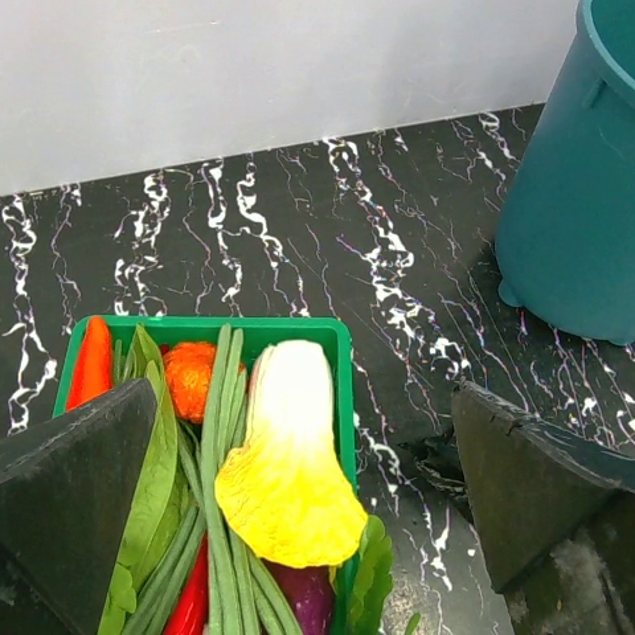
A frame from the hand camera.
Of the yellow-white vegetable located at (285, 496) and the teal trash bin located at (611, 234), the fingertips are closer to the yellow-white vegetable.
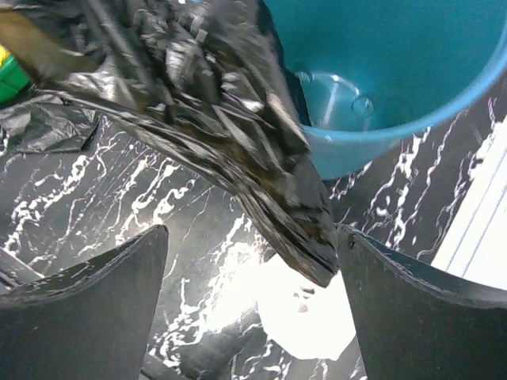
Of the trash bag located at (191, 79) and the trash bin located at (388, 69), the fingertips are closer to the trash bag.
